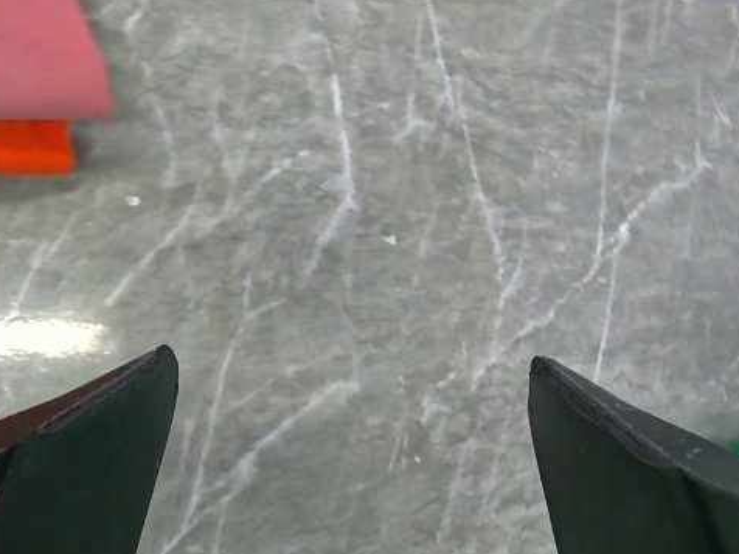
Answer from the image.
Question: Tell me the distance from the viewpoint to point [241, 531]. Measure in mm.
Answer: around 371 millimetres

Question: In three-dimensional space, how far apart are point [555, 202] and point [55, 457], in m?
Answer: around 0.481 metres

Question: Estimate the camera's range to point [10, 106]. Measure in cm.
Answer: around 27.9 centimetres

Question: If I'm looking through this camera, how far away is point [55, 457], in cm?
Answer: around 9.3 centimetres

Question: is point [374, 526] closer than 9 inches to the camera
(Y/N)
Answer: N

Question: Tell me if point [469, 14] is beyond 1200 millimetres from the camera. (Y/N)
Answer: N

